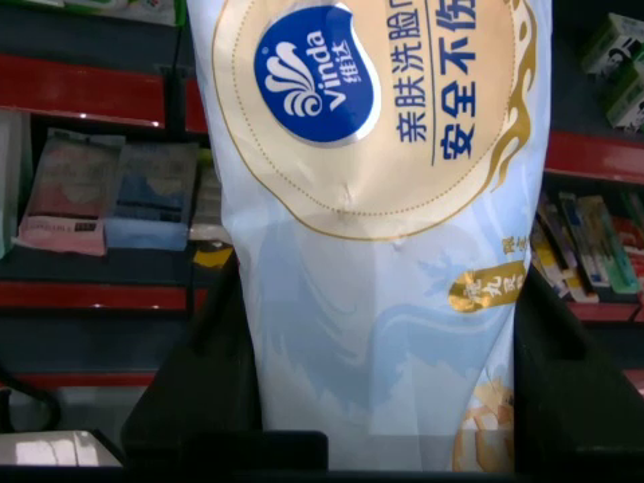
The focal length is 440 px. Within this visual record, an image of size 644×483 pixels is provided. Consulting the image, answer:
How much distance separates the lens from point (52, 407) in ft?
3.248

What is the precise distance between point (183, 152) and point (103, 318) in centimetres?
50.4

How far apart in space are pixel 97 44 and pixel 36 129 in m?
0.473

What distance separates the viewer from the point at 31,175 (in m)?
0.685

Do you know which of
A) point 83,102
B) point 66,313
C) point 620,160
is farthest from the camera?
point 66,313

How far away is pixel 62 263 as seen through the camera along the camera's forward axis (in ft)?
2.194

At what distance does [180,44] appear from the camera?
0.351 meters

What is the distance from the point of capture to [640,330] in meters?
1.247

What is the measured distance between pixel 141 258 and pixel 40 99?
0.398 meters

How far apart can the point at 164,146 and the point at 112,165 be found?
0.087m

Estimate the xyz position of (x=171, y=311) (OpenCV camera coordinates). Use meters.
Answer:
(-0.366, 0.172, 1.075)

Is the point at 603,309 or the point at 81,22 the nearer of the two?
the point at 81,22

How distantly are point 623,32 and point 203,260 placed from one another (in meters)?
0.618

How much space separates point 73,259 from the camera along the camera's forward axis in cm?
67.3

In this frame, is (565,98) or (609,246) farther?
(609,246)

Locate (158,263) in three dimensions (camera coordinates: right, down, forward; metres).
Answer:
(-0.257, 0.036, 0.701)

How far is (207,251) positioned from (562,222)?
708 mm

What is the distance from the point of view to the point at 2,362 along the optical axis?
96.3 cm

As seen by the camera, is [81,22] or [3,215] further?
[3,215]

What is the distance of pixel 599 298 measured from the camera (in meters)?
0.843

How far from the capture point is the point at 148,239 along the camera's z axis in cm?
69.1

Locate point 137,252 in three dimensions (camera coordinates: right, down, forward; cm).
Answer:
(-28.9, 1.9, 69.7)

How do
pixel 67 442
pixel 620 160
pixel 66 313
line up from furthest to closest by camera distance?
pixel 66 313 > pixel 67 442 > pixel 620 160
